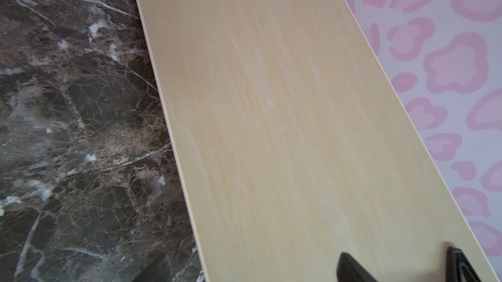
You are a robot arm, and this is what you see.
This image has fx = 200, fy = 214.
[INFO] the large wooden board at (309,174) left-right relation to gripper: Right
